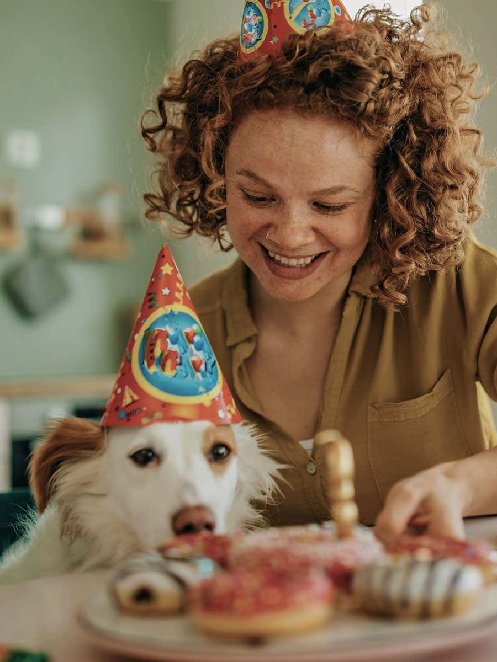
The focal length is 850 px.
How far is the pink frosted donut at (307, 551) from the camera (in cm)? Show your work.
Opposite edges: (236, 538), (374, 562)
True size ≈ 8.6 cm
Apparent size = √((374 − 236)² + (562 − 538)²) = 140 px
Depth = focal length × true size ÷ apparent size = 850 × 8.6 ÷ 140 = 52.2 cm
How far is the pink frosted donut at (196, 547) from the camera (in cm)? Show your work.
Opposite edges: (157, 549), (229, 559)
True size ≈ 5.0 cm
Apparent size = √((229 − 157)² + (559 − 549)²) = 73 px
Depth = focal length × true size ÷ apparent size = 850 × 5.0 ÷ 73 = 58.2 cm
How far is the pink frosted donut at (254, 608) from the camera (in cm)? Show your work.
Opposite edges: (189, 604), (336, 602)
True size ≈ 7.6 cm
Apparent size = √((336 − 189)² + (604 − 602)²) = 147 px
Depth = focal length × true size ÷ apparent size = 850 × 7.6 ÷ 147 = 43.9 cm
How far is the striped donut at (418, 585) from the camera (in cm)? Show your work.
Opposite edges: (350, 586), (485, 588)
True size ≈ 7.4 cm
Apparent size = √((485 − 350)² + (588 − 586)²) = 135 px
Depth = focal length × true size ÷ apparent size = 850 × 7.4 ÷ 135 = 46.6 cm
